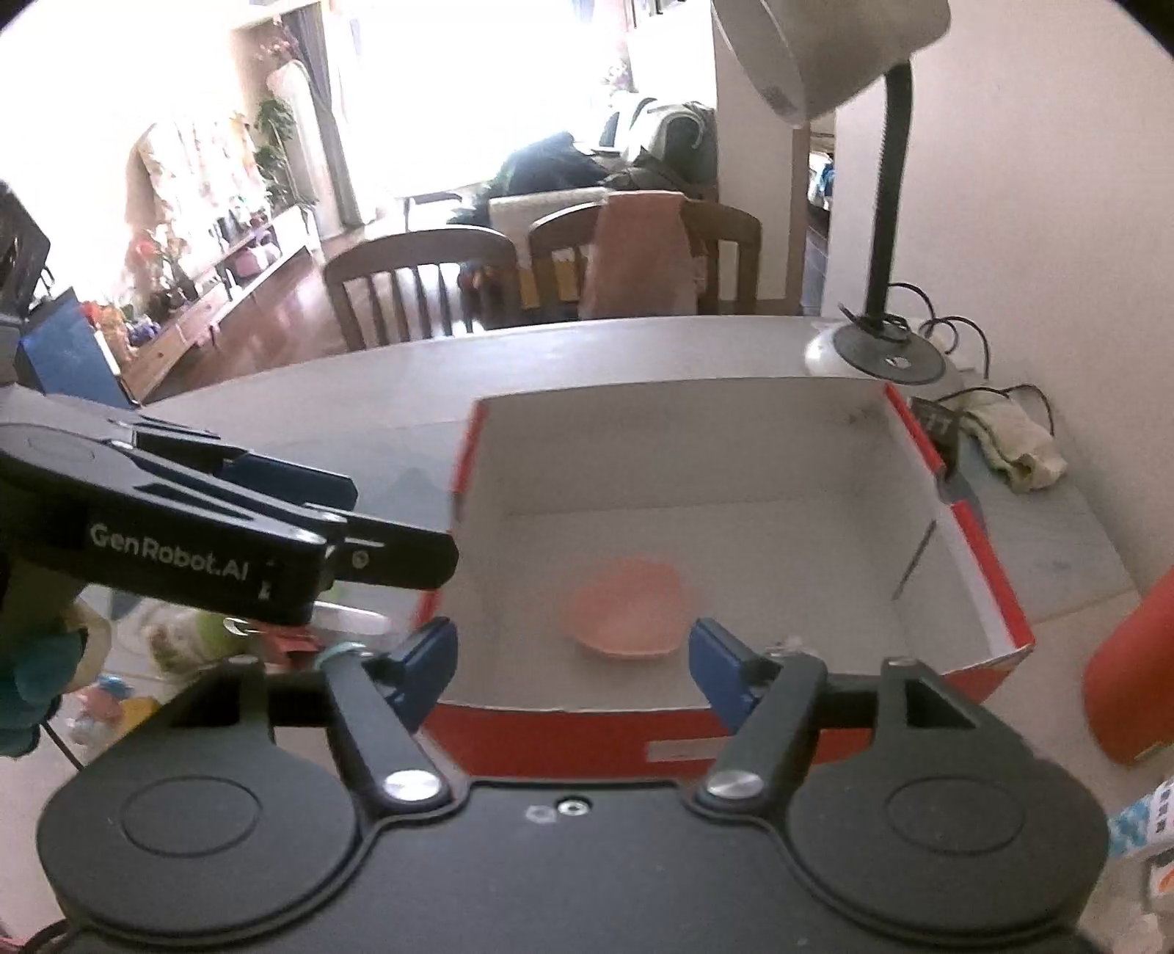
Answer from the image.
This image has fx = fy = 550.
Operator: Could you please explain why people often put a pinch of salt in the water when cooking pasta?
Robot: Salt seasons the pasta as it cooks, giving it more flavour.
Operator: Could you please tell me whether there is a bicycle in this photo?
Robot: No, there isn't.
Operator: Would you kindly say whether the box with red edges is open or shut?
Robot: It is open.
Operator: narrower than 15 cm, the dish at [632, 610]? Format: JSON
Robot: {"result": true}
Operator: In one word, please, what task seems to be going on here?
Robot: Packing
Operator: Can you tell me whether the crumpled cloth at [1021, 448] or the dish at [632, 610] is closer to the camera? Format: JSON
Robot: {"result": "dish"}
